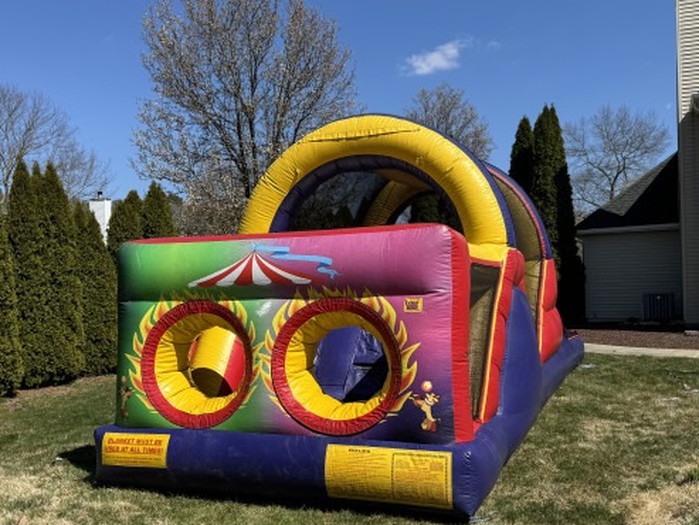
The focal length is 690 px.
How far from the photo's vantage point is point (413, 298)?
178 inches

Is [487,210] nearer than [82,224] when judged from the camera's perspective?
Yes

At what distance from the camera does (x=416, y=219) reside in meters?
18.5

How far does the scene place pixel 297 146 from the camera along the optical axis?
305 inches

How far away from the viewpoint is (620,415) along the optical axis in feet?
24.0

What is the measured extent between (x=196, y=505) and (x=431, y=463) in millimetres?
1717

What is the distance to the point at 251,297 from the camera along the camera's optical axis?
4993 millimetres

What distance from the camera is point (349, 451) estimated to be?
4.43 m

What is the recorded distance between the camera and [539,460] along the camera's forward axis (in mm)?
5660

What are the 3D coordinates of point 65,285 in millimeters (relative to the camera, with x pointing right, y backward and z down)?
(-4436, -10782, 369)

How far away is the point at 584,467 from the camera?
5.44m

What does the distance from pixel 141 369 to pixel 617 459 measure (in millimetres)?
3899

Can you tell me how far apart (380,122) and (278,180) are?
1.34 metres

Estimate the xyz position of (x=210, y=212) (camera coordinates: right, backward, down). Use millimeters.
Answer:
(-3762, -18747, -1353)

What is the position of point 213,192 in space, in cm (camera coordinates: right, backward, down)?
(-369, -1880, -189)

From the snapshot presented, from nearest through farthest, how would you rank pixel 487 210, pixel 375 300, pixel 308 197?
1. pixel 375 300
2. pixel 487 210
3. pixel 308 197

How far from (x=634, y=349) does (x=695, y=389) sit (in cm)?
445

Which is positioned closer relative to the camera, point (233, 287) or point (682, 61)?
point (233, 287)

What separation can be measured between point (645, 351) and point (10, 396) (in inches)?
418

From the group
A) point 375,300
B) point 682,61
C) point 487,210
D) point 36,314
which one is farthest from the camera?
point 682,61

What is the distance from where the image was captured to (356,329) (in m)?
6.50

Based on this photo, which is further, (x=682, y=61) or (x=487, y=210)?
(x=682, y=61)

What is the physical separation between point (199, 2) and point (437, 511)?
55.2ft
